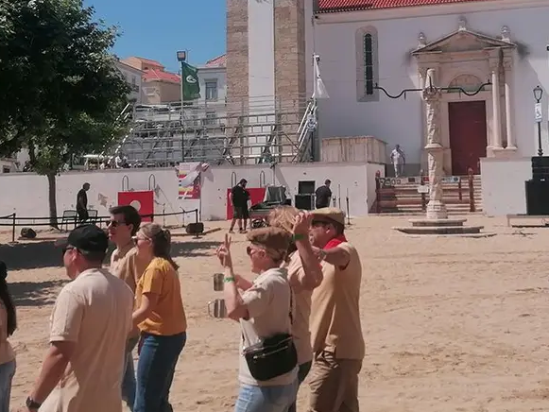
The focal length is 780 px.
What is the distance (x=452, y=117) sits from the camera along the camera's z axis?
31.4 meters

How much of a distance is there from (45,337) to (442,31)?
2513 centimetres

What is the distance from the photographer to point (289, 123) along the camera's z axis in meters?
30.5

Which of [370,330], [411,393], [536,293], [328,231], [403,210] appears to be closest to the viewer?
[328,231]

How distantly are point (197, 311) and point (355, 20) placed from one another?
943 inches

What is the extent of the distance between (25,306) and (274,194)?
42.1 feet

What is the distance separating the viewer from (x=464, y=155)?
30969mm

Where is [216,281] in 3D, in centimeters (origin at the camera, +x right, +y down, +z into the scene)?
(-34, 44, 471)

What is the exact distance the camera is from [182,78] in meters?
34.2

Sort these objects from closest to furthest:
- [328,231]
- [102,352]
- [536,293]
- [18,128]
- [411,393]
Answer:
[102,352] → [328,231] → [411,393] → [536,293] → [18,128]

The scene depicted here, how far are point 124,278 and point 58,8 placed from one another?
45.4ft

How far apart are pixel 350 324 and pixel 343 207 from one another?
70.2ft

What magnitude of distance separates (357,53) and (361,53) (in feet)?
0.58

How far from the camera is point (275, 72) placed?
31.2m

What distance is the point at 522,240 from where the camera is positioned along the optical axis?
17.2 metres

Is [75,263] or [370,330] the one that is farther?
[370,330]

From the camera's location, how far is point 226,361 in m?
8.36

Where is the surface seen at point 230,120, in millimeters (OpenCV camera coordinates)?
(-1780, -3479, 31644)

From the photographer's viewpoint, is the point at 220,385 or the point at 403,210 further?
the point at 403,210

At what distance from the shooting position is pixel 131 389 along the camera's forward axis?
5.24m

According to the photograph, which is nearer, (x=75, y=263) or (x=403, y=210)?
(x=75, y=263)

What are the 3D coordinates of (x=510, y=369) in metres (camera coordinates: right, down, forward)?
(2.33, 1.61, 7.60)

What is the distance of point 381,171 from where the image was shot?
2773 cm
